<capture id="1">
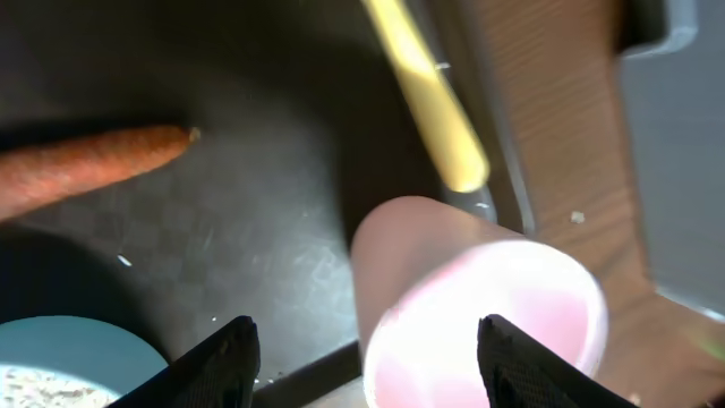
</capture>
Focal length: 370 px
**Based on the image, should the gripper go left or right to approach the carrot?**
left

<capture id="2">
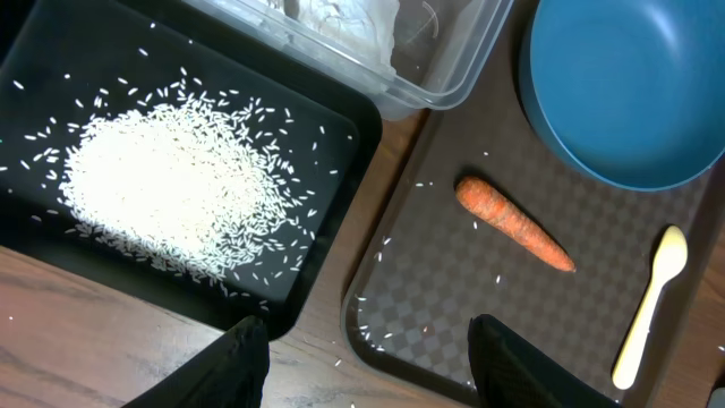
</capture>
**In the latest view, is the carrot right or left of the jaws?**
right

